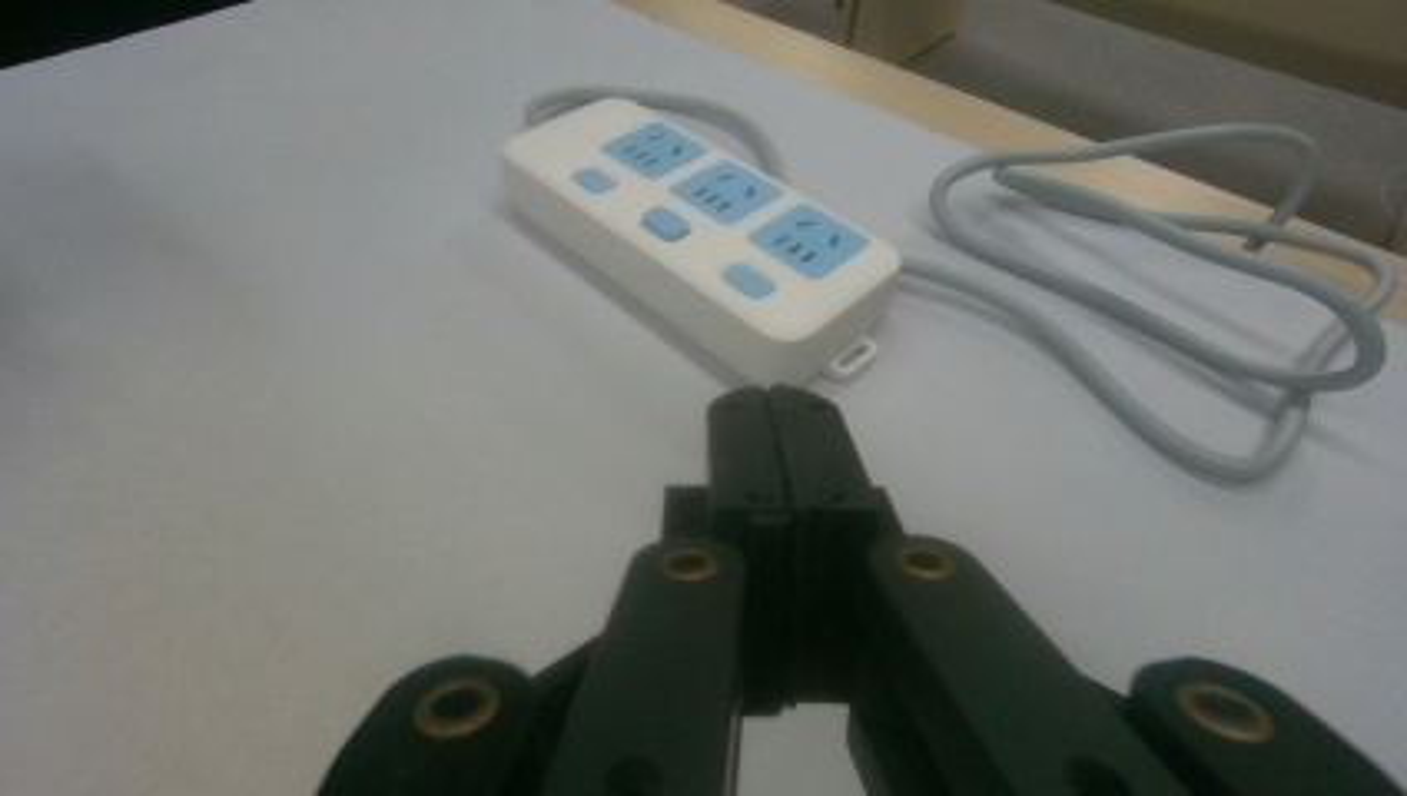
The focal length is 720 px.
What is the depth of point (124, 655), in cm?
18.9
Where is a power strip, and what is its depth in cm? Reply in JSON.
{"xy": [744, 263], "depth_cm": 25.6}
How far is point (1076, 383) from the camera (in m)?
0.27
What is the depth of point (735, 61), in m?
0.42
